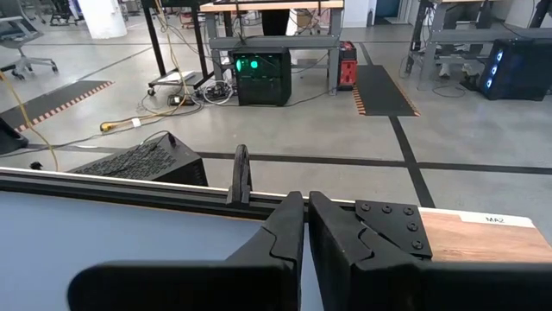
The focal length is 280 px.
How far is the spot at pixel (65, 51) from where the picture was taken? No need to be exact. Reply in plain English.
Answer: Roughly 4.6 meters from the viewpoint.
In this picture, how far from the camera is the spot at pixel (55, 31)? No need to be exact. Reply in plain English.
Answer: Maybe 5.0 meters.
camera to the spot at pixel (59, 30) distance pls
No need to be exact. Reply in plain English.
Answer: I'd say 5.1 meters.
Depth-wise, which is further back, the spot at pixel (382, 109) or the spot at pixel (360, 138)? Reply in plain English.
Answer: I think the spot at pixel (382, 109).
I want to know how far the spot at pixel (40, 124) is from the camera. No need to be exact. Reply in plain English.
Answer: The spot at pixel (40, 124) sits about 2.4 meters away.
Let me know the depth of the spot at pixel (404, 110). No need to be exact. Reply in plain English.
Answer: 2.5 meters, roughly.
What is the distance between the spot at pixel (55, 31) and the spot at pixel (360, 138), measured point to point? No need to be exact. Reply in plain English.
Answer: It's about 6.0 meters.
